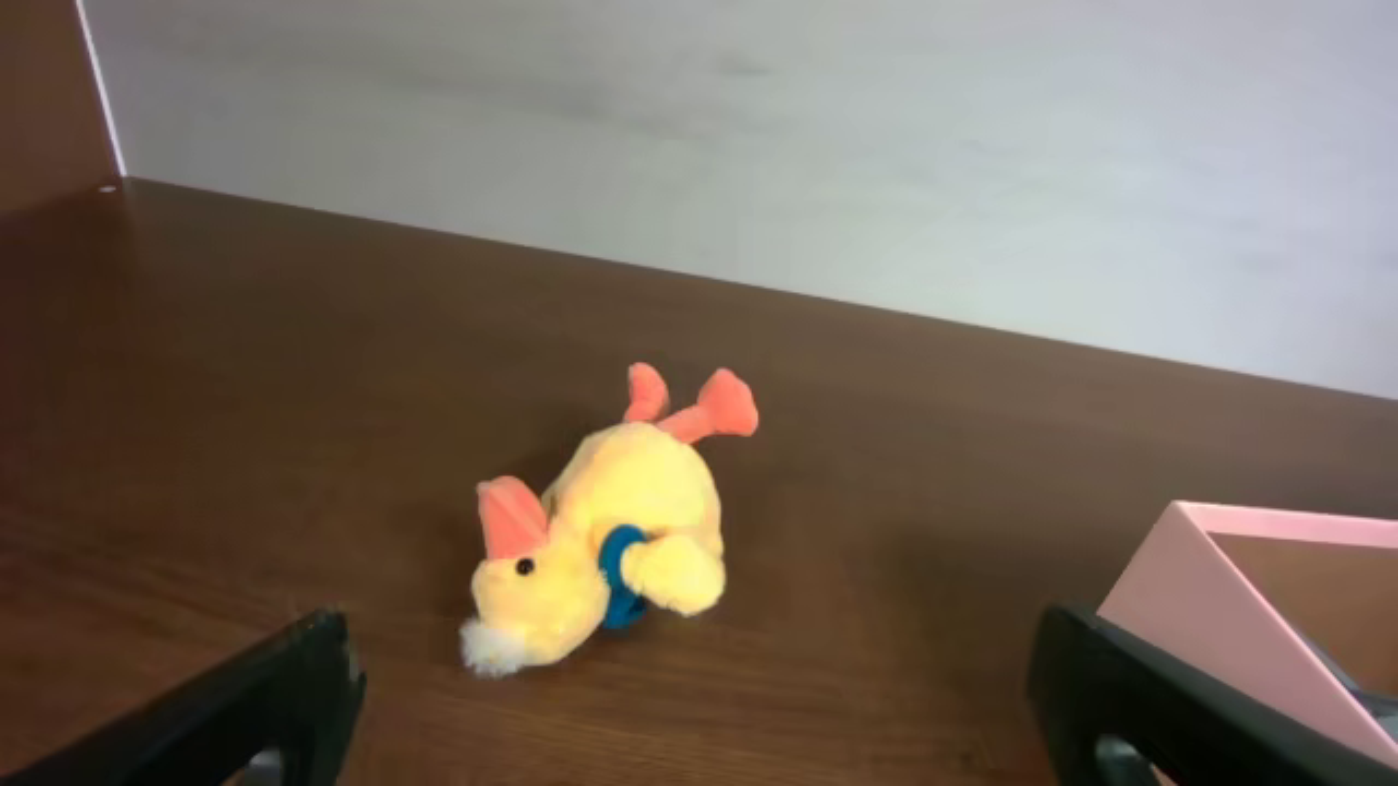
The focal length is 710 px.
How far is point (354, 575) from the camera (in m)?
0.295
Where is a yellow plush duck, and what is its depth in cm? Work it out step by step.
Position in the image: (603, 546)
Endpoints: (479, 507), (719, 536)
Span in pixels = √((719 − 479)² + (536 − 507)²) = 242 px
Physical span ≈ 9.6 cm
Depth = focal length × physical span / span in pixels = 710 × 9.6 / 242 = 28.2 cm
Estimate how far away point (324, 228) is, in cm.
59.5
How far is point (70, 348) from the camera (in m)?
0.400
